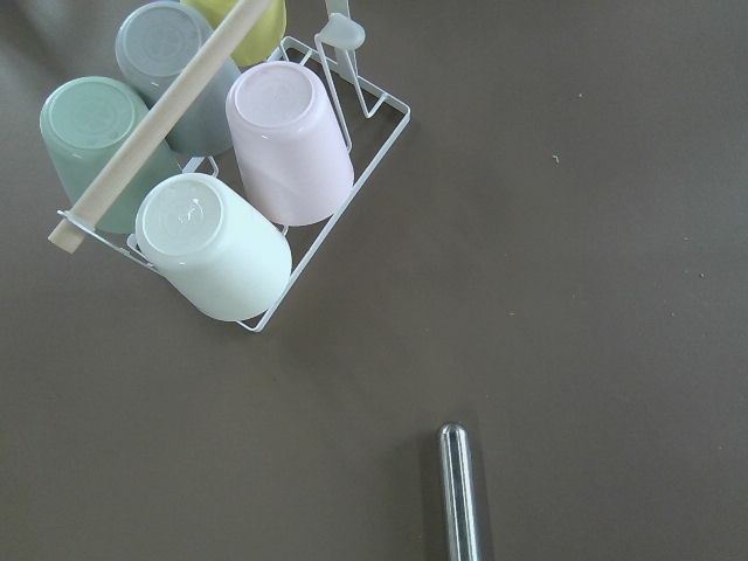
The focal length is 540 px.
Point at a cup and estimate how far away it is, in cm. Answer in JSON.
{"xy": [203, 236], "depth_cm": 28.6}
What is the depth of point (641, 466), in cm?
41.1
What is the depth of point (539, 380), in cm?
42.6
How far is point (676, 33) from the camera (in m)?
0.481
